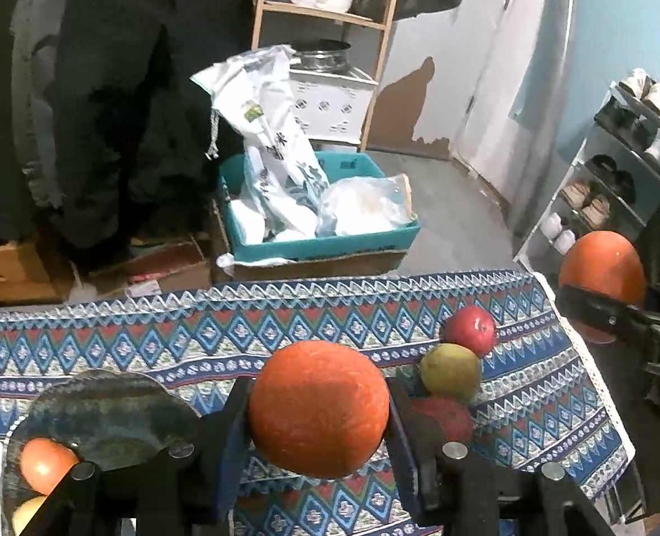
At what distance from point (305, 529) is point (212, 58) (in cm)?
64.4

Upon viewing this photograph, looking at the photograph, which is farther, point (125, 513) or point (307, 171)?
point (307, 171)

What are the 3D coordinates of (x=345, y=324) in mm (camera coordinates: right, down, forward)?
(20, 69, 417)

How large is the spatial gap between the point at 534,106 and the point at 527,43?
0.349 m

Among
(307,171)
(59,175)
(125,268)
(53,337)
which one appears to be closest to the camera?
(53,337)

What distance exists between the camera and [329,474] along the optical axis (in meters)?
0.084

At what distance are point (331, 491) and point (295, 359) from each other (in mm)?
252

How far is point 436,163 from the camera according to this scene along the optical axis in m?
1.841

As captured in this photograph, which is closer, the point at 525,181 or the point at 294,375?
the point at 294,375

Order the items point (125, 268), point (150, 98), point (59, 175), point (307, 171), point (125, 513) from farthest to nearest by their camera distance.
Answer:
1. point (125, 268)
2. point (307, 171)
3. point (150, 98)
4. point (59, 175)
5. point (125, 513)

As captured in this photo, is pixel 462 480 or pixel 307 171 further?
pixel 307 171

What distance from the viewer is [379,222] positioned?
0.634 m

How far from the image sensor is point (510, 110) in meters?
1.480

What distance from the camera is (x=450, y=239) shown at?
1289 millimetres

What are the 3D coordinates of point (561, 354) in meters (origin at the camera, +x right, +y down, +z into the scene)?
(0.386, 0.133, 0.459)

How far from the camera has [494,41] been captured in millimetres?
1375

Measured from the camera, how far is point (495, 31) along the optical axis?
1.327 m

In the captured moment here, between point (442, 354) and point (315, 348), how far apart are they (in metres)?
0.299

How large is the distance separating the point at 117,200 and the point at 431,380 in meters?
0.551

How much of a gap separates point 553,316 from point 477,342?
0.237 m

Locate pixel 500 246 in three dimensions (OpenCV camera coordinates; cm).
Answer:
(74.2, -10.5, 136.2)

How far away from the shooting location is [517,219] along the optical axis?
1.463m

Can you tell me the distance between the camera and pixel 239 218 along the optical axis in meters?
0.595
